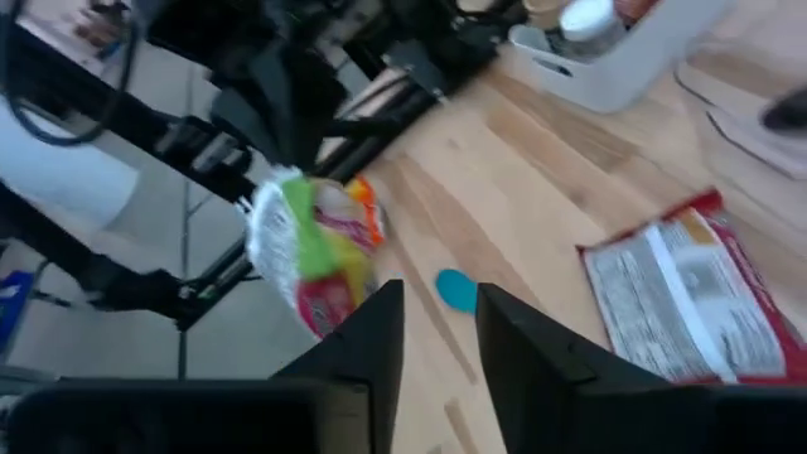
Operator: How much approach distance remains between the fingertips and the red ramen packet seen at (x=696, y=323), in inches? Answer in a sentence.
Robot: The along-axis distance from the fingertips to the red ramen packet seen at (x=696, y=323) works out to 5.5 inches.
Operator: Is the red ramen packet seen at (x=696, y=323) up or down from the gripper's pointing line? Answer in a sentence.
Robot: In the gripper's frame, pointing straight at the red ramen packet seen at (x=696, y=323) requires the gripper to move down.
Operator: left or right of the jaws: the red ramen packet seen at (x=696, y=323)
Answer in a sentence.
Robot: From the hand's current position, the red ramen packet seen at (x=696, y=323) is to the right.
